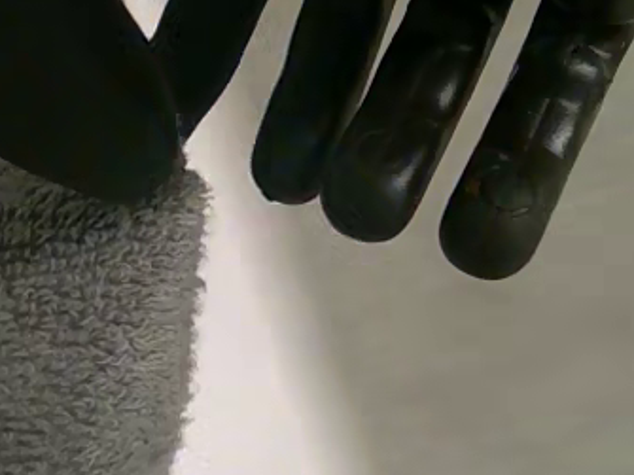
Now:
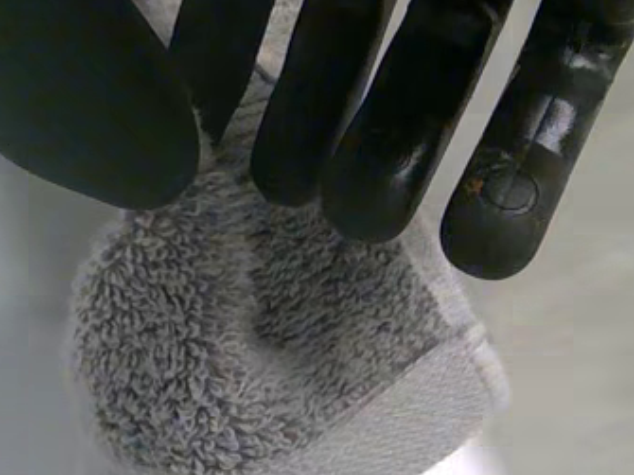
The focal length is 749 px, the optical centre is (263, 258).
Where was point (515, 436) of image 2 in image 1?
[315, 263]
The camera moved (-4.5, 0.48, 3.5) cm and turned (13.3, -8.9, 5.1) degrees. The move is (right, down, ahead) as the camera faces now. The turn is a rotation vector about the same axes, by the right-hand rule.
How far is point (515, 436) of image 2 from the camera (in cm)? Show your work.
Match in image 1: (315, 263)
Lens distortion: small
With the camera's turn undone = (315, 263) rotated by (-13.3, 8.9, -5.1) degrees = (446, 432)
Disparity in x = 446 − 515 = -69 px
Pixels from centre = 446 − 263 = 183 px
Depth = (focal length × move right − pixels from centre × move ahead) / disparity = (749 × (-4.5) − 183 × 3.5) / (-69) = (-3370.5 − 640.5) / (-69) = -4011 / (-69) = 58.1 cm
